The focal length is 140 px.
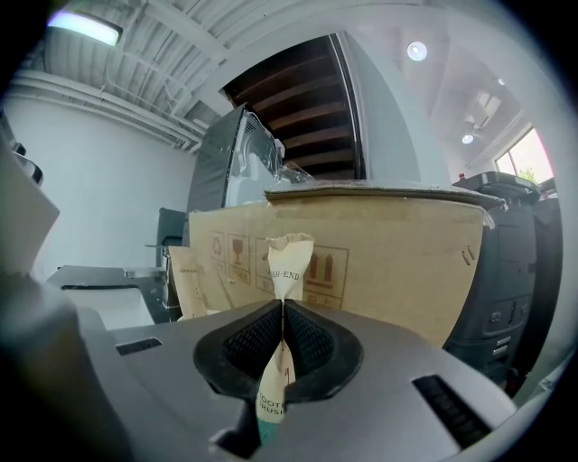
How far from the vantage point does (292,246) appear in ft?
0.401

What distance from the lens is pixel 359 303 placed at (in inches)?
4.30

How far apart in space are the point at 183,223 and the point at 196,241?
2062 mm

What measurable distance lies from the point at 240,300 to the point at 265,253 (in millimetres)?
101

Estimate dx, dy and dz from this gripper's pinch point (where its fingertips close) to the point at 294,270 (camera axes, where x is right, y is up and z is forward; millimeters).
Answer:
(13, 18, 9)

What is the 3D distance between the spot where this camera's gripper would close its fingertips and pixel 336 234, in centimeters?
7.1

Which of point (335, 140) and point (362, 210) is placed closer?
point (362, 210)

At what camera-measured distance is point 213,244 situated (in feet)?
0.752

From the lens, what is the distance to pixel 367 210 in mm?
105

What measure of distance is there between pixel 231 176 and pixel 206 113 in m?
1.811

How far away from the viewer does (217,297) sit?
23.9 cm

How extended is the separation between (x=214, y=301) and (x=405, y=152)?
78.0 cm

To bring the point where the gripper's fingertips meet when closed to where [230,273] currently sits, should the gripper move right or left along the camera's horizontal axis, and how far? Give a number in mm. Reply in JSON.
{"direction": "left", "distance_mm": 85}

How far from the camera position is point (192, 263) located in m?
0.197

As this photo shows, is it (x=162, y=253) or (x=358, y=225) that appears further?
(x=162, y=253)

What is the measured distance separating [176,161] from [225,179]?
2.041 metres

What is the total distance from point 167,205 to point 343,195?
99.67 inches

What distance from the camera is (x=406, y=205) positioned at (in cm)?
8.9

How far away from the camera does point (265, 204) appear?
15.9 centimetres

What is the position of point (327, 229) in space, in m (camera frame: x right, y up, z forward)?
(0.036, 0.000, 0.122)

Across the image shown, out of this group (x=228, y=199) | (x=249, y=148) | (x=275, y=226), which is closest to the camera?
(x=275, y=226)

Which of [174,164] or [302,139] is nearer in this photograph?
[302,139]

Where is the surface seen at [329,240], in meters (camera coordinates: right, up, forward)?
(0.037, -0.010, 0.122)

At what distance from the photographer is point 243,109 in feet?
2.382

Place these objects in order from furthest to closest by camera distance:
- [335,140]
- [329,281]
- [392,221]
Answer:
[335,140]
[329,281]
[392,221]

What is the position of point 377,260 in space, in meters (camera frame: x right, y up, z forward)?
(0.075, -0.026, 0.102)

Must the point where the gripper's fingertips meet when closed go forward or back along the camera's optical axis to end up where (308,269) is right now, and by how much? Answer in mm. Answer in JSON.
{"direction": "forward", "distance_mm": 26}
